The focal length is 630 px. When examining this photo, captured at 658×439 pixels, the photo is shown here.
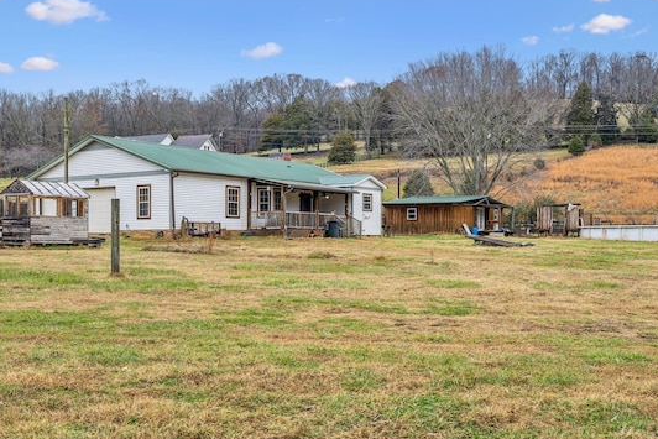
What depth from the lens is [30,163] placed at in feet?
207

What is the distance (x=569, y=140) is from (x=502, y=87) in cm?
3432

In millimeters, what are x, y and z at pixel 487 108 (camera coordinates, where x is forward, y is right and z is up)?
(41455, 10622, 7437)

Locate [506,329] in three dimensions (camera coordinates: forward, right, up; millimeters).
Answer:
(7450, 2120, -1314)

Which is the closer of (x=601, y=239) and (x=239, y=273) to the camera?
(x=239, y=273)

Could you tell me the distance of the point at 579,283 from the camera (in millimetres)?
12454

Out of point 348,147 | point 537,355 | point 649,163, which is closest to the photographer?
point 537,355

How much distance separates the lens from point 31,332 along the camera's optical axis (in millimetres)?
6890

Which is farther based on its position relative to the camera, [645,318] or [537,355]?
[645,318]

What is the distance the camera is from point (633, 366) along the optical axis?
5.54 metres

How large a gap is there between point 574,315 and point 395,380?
4.58 m

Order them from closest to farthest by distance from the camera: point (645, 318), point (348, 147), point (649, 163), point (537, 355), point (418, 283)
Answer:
1. point (537, 355)
2. point (645, 318)
3. point (418, 283)
4. point (649, 163)
5. point (348, 147)

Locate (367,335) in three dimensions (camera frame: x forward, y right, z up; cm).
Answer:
(695, 43, -128)

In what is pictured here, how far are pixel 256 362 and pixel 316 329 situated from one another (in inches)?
72.3

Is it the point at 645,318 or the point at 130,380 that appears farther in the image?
the point at 645,318

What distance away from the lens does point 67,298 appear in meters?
9.30

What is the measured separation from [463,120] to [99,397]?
39474 millimetres

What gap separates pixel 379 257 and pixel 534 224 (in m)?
24.2

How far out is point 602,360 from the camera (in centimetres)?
574

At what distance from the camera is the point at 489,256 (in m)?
19.2

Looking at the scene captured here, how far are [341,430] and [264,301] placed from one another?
5.65m

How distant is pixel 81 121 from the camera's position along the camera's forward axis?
7006 cm

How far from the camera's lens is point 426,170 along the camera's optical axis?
160 ft
